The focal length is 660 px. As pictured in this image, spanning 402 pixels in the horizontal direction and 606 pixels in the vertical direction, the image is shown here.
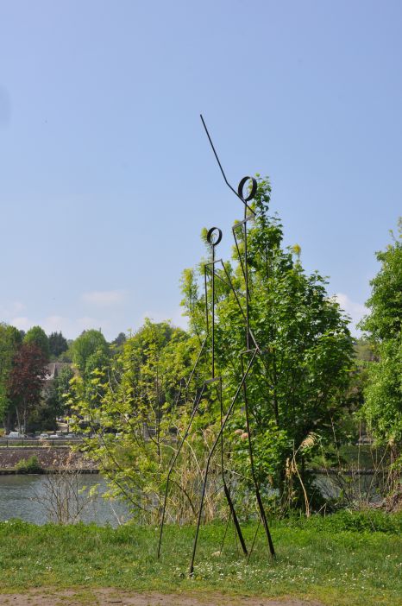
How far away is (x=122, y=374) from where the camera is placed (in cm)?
1382

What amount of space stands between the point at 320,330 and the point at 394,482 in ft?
10.3

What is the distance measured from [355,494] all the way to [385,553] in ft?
12.7

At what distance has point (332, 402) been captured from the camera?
39.4ft

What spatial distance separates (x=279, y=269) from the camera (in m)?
12.4

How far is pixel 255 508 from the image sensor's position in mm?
11000

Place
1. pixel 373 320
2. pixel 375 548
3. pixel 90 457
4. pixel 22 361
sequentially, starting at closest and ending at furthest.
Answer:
pixel 375 548 → pixel 90 457 → pixel 373 320 → pixel 22 361

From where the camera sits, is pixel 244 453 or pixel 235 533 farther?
pixel 244 453

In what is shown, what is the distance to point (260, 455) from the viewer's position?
35.2ft

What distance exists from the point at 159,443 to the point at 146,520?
1389 millimetres

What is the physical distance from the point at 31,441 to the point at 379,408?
37298mm

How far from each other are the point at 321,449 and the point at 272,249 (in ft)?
12.8

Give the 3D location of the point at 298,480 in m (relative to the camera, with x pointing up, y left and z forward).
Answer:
(-3.07, -1.68, 11.38)

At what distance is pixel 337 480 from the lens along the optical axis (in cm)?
1122

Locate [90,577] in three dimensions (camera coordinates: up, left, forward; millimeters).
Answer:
(-2739, 1105, 6539)

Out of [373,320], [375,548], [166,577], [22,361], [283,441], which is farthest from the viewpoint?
[22,361]

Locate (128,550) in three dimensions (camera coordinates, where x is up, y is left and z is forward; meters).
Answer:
(-2.97, 0.88, 7.88)

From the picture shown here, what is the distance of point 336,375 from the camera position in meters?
11.6

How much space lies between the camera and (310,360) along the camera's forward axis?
1105cm

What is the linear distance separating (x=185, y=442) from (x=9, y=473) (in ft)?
85.8

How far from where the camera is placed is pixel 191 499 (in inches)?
424

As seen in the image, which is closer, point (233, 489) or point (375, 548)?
point (375, 548)
